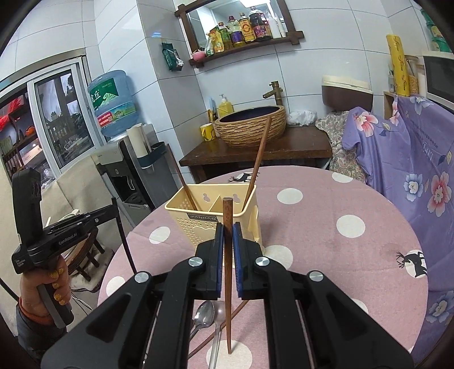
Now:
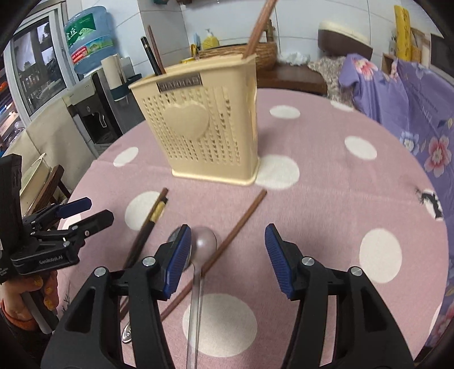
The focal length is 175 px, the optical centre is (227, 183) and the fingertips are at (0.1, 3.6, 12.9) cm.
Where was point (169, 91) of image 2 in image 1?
[196, 219]
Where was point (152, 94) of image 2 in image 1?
[184, 217]
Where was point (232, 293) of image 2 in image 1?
[241, 340]
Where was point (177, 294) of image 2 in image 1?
[204, 340]
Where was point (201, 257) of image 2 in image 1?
[220, 319]
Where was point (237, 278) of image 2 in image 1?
[242, 331]
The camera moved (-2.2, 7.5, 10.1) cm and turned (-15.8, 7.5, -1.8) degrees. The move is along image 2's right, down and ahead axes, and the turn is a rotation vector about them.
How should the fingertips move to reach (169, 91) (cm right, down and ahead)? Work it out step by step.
Same point in image 1: (196, 219)
Lens distortion: too large to triangulate
Estimated depth ~ 15.3 cm
Right of the camera ~ -5.9 cm
Down from the camera ~ -9.4 cm
From the fingertips = (right, down, depth) - fingertips = (-5.9, -9.4, 15.3) - (0.1, 3.6, 12.9) = (-6.0, -13.0, 2.4) cm
If I closed now, would that point be between the fingertips? no
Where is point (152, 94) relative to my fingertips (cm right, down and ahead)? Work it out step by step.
Same point in image 1: (184, 217)
Lens distortion: too large to triangulate
Estimated depth ~ 16.1 cm
Right of the camera ~ -8.2 cm
Down from the camera ~ -9.8 cm
From the fingertips = (right, down, depth) - fingertips = (-8.2, -9.8, 16.1) - (0.1, 3.6, 12.9) = (-8.3, -13.4, 3.2) cm
If I closed now, would that point be between the fingertips? no
